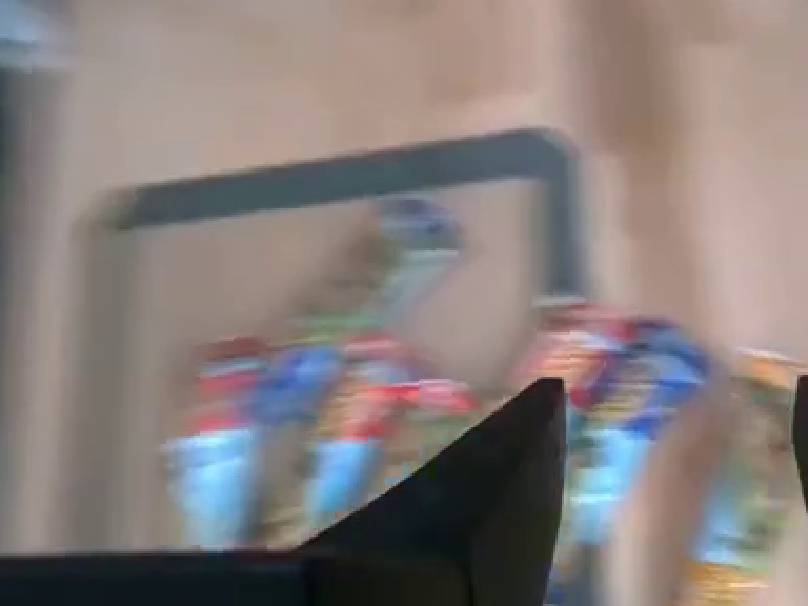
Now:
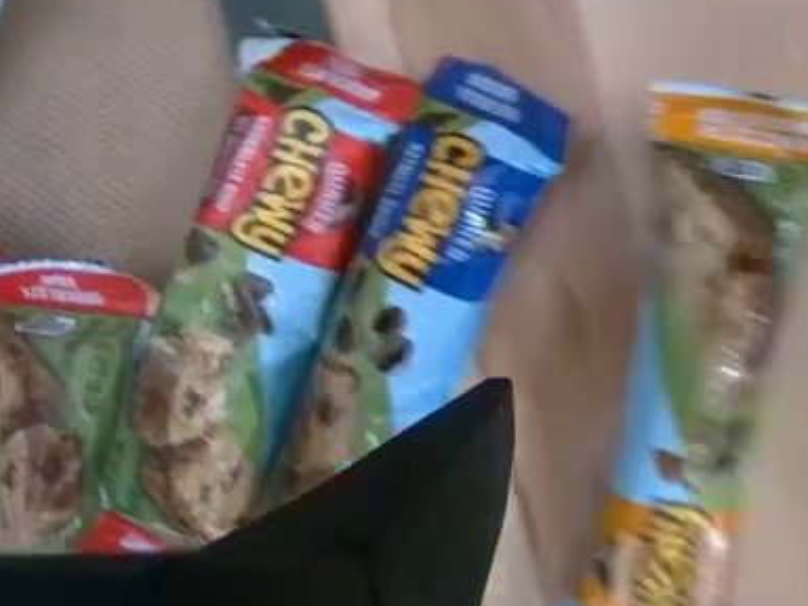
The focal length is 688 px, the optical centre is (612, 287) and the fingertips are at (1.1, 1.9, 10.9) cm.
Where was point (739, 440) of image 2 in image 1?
[766, 538]
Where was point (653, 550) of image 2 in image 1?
[707, 589]
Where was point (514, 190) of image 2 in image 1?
[676, 388]
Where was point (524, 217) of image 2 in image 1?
[680, 403]
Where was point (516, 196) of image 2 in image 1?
[676, 391]
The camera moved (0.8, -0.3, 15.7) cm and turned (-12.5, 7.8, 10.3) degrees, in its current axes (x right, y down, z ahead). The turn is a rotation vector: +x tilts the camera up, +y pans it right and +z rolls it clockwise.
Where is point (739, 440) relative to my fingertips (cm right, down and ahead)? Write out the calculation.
In image 1: (766, 538)
Lens distortion: small
Corrected for the turn = (766, 538) rotated by (12.5, -7.8, -10.3) degrees = (691, 354)
Parallax in y = 354 - 440 = -86 px
Pixels from centre = 354 - 287 = 67 px
Depth = (focal length * move down - pixels from centre * move ahead) / parallax = (688 * (-0.3) - 67 * 15.7) / (-86) = (-206.4 - 1051.9) / (-86) = -1258.3 / (-86) = 14.6 cm
Right of the camera = (x - centre x) * depth / focal length = (739 - 612) * 14.6 / 688 = 2.7 cm
Down from the camera = (y - centre y) * depth / focal length = (440 - 287) * 14.6 / 688 = 3.2 cm
From the fingertips = (right, down, depth) - fingertips = (2.7, 3.2, 14.6) - (1.1, 1.9, 10.9) = (1.6, 1.3, 3.7) cm
Is that point where the fingertips would close? no
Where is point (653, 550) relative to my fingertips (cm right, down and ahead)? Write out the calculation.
In image 1: (707, 589)
Lens distortion: small
Corrected for the turn = (707, 589) rotated by (12.5, -7.8, -10.3) degrees = (645, 409)
Parallax in y = 409 - 550 = -141 px
Pixels from centre = 409 - 287 = 122 px
Depth = (focal length * move down - pixels from centre * move ahead) / parallax = (688 * (-0.3) - 122 * 15.7) / (-141) = (-206.4 - 1915.4) / (-141) = -2121.8 / (-141) = 15.0 cm
Right of the camera = (x - centre x) * depth / focal length = (653 - 612) * 15.0 / 688 = 0.9 cm
Down from the camera = (y - centre y) * depth / focal length = (550 - 287) * 15.0 / 688 = 5.7 cm
From the fingertips = (right, down, depth) - fingertips = (0.9, 5.7, 15.0) - (1.1, 1.9, 10.9) = (-0.2, 3.8, 4.1) cm
Is that point where the fingertips would close? no
